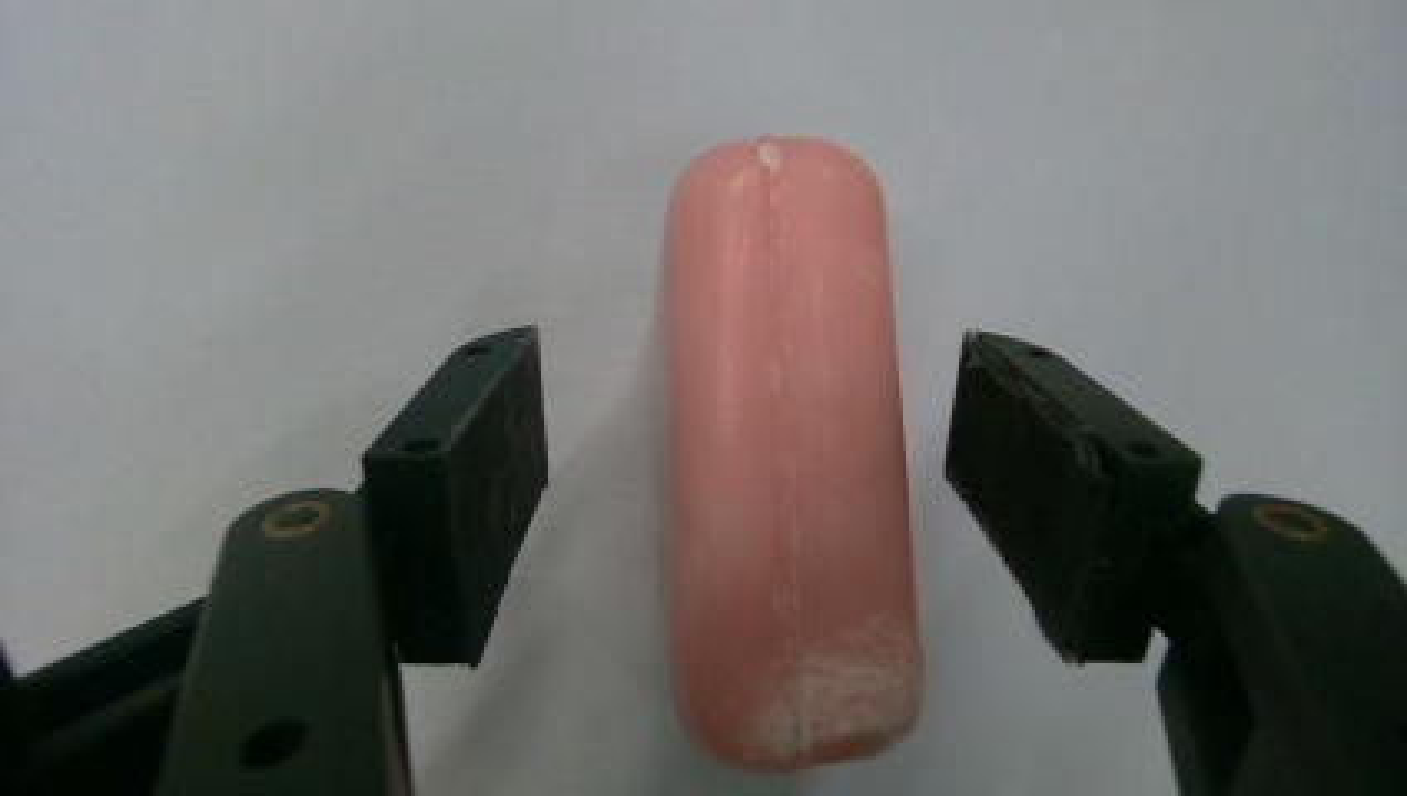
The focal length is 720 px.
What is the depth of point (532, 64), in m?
0.152
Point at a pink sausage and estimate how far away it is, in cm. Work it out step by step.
Location: (788, 558)
Edge pixels: (669, 462), (901, 444)
Size in pixels = √((901 − 669)² + (462 − 444)²) = 233 px
Real size ≈ 2.9 cm
Depth = focal length × real size ÷ size in pixels = 720 × 2.9 ÷ 233 = 9.0 cm
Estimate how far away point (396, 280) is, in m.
0.140
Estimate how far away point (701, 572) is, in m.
0.084
